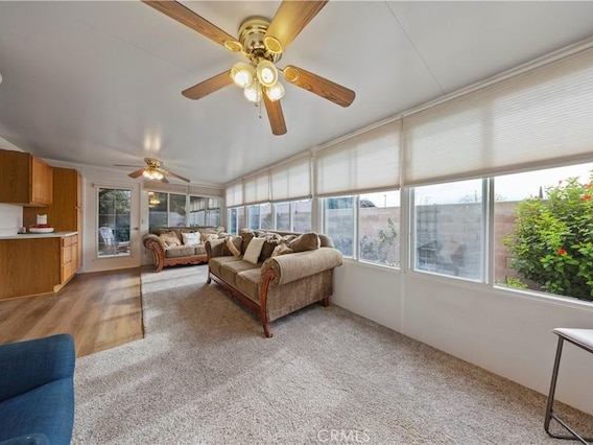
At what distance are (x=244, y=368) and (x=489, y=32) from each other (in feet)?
9.02

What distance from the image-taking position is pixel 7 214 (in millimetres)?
3343

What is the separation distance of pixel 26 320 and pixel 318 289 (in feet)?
10.7

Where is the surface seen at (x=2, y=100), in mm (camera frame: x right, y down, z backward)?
(-2734, -1134, -2128)

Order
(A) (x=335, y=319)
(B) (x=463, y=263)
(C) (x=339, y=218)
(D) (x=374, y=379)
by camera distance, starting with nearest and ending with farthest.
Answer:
1. (D) (x=374, y=379)
2. (B) (x=463, y=263)
3. (A) (x=335, y=319)
4. (C) (x=339, y=218)

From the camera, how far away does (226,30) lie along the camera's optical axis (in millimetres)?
1315

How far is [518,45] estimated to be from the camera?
4.35ft

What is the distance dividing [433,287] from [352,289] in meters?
0.94

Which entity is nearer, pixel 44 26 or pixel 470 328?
pixel 44 26

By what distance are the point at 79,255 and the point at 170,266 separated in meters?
1.59

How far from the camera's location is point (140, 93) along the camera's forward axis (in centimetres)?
195

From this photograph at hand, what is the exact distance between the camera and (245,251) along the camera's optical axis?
358cm

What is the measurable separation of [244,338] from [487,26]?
2.87 m

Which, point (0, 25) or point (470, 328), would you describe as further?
point (470, 328)

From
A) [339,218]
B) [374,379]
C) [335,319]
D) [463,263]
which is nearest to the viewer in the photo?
[374,379]

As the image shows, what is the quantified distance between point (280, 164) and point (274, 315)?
270cm

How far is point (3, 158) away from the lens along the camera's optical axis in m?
3.02

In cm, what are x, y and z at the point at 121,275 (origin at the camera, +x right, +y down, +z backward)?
(-348, 106, -449)

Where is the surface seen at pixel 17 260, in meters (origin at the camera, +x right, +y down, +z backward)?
(-3.88, 0.53, -3.17)

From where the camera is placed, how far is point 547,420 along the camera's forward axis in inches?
45.7

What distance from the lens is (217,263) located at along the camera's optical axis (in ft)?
10.9

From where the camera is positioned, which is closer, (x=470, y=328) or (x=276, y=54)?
(x=276, y=54)

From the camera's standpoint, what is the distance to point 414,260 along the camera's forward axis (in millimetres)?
2170
